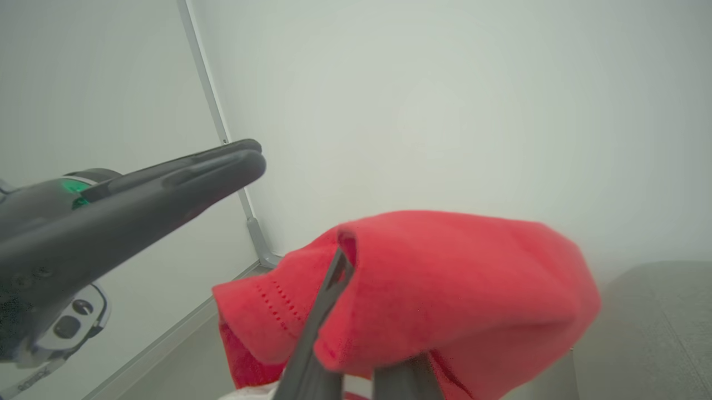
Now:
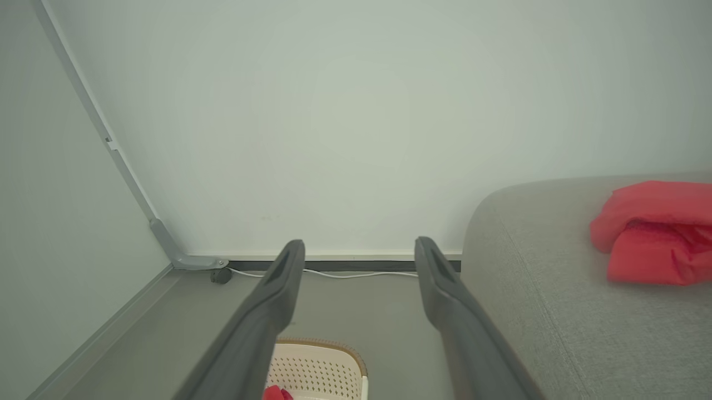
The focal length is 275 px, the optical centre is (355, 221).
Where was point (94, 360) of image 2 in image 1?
[182, 338]
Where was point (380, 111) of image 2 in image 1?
[503, 144]
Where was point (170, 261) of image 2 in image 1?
[258, 258]
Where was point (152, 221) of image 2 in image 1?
[250, 219]
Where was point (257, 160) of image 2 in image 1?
[355, 178]
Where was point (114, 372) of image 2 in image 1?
[196, 355]
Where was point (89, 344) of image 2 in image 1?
[180, 324]
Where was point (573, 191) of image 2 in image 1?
out of view
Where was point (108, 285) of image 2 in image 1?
[204, 273]
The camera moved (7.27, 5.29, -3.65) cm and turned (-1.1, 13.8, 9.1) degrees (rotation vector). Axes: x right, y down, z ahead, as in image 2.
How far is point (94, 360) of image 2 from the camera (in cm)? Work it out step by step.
In image 1: (182, 338)
Lens distortion: too large to triangulate
Estimated depth ≈ 71.9 cm
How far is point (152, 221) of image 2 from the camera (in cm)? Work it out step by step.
In image 1: (250, 219)
Lens distortion: small
Corrected for the turn = (250, 219) rotated by (1.1, -13.8, -9.1) degrees = (166, 238)
Shift in y = 238 - 221 = 17 px
Pixels from centre = 238 - 221 = 17 px
Depth = (focal length * move down - pixels from centre * move ahead) / shift = (275 * 5.29 - 17 * (-3.65)) / 17 = (1454.75 - (-62.05)) / 17 = 1516.8 / 17 = 89.2 cm
